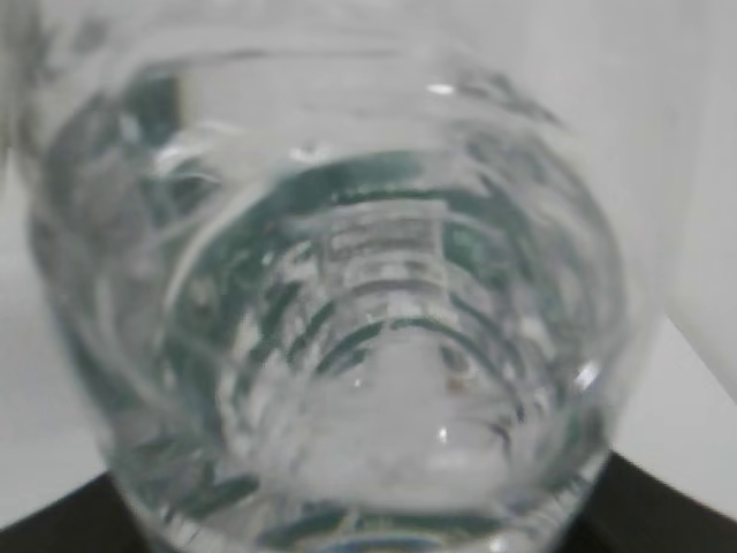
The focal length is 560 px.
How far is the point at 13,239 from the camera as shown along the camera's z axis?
1.059 feet

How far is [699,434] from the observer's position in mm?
436

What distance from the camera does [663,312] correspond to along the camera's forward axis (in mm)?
494

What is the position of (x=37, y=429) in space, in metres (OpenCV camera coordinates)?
(-0.160, 0.083, 0.273)

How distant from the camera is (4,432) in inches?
10.50

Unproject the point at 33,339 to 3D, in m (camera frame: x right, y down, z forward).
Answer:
(-0.175, 0.044, 0.296)

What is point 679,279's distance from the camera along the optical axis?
0.49m

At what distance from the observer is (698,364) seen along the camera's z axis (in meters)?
0.48

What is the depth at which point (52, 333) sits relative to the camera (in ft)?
0.99

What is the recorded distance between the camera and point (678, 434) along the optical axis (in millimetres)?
429

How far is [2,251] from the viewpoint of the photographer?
317mm
